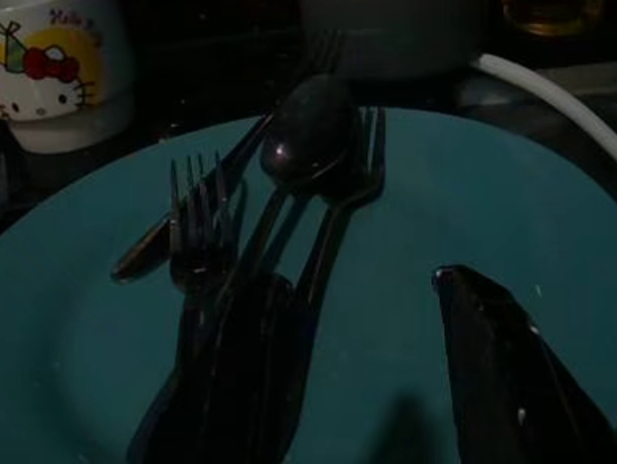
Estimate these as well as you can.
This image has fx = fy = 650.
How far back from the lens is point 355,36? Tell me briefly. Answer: Point 355,36 is at a depth of 35.4 cm.
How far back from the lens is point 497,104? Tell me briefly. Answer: Point 497,104 is at a depth of 38.3 cm.
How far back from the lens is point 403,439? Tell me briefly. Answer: Point 403,439 is at a depth of 16.5 cm.
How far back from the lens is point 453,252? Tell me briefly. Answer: Point 453,252 is at a depth of 22.5 cm.
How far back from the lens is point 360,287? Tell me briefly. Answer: Point 360,287 is at a depth of 21.8 cm.
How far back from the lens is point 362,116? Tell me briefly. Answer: Point 362,116 is at a depth of 28.6 cm.
